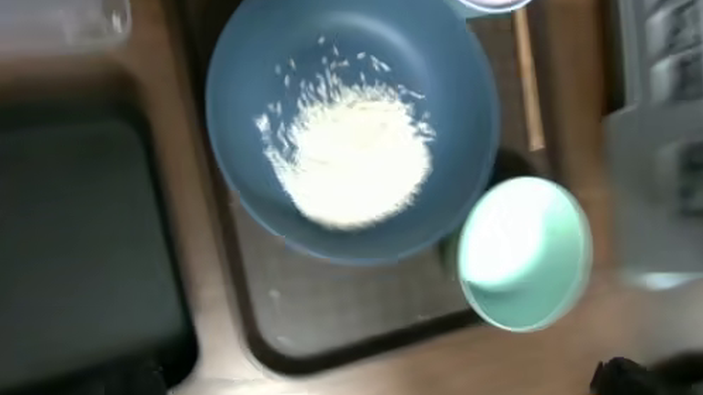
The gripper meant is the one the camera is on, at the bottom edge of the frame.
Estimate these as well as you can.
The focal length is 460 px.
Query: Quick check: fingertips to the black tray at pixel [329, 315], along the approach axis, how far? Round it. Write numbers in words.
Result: eight inches
